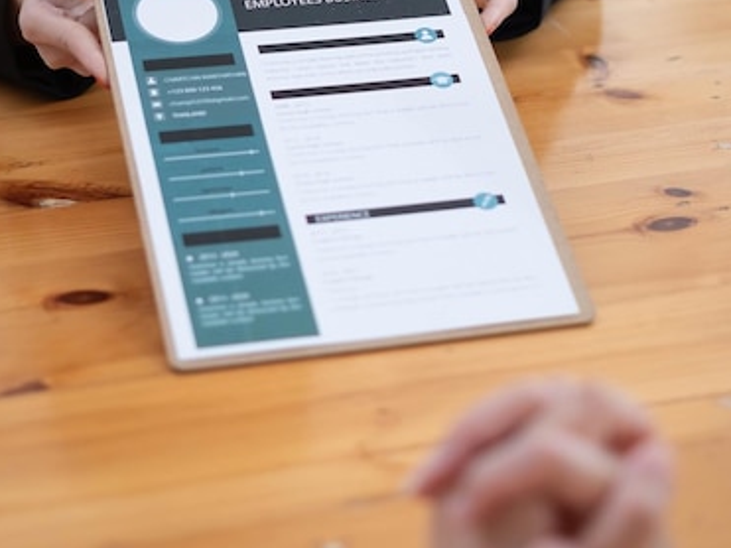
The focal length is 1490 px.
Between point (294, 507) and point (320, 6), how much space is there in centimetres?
39

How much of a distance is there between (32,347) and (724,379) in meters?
0.38

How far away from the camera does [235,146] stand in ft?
2.93

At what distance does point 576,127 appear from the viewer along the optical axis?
3.39 ft

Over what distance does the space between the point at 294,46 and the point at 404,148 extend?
0.11m

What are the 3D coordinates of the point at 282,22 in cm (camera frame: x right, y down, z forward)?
(-5, -16, 96)

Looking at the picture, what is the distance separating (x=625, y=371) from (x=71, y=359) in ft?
0.99

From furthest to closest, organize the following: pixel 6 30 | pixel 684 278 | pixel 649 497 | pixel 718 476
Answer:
pixel 6 30 → pixel 684 278 → pixel 718 476 → pixel 649 497

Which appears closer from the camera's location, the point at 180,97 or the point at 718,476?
the point at 718,476

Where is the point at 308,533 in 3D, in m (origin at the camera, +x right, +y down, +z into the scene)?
(-0.03, 0.12, 0.70)

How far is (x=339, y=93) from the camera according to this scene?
931 millimetres

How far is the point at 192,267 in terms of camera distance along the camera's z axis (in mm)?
834

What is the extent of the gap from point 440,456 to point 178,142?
380 millimetres

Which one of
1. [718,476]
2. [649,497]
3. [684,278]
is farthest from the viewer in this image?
[684,278]

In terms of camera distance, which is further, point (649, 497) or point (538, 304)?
point (538, 304)

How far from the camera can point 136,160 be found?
88 centimetres

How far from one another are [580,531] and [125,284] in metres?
0.39

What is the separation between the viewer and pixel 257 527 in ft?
2.30

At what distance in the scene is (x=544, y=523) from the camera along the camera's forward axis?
56 centimetres

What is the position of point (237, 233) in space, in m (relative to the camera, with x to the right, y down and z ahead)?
(-0.07, -0.02, 0.85)

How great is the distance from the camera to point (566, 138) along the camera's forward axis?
102cm

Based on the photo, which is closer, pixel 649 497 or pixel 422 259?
pixel 649 497

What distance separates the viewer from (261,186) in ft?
2.87
